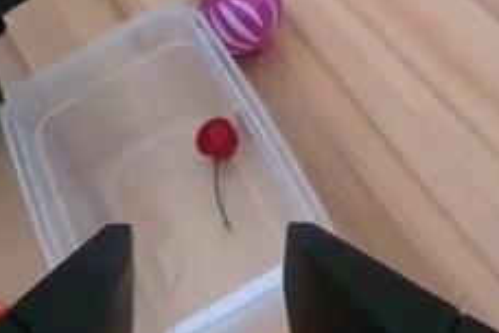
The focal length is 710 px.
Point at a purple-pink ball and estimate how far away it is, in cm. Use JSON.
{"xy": [241, 3], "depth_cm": 41.5}
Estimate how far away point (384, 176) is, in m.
0.385
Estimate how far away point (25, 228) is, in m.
0.441
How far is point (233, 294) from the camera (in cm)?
37.8
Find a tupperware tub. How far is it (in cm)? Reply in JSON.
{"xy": [106, 115], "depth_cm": 41.8}
